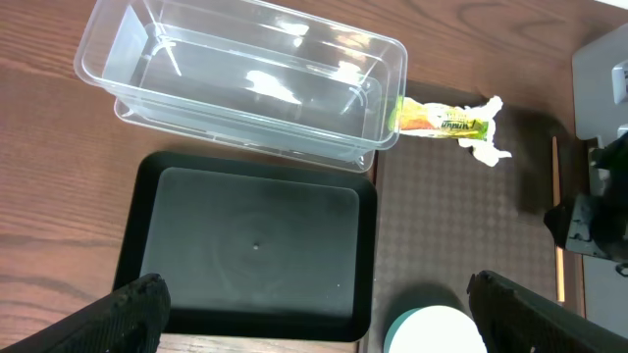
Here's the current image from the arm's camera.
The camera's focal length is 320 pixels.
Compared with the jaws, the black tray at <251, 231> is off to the left.
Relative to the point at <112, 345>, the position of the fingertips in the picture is higher.
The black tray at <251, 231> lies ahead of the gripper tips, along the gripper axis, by 24.4 centimeters.
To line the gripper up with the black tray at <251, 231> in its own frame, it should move 7.7 centimeters left and 15.6 centimeters down.
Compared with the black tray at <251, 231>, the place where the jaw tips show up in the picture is lower.
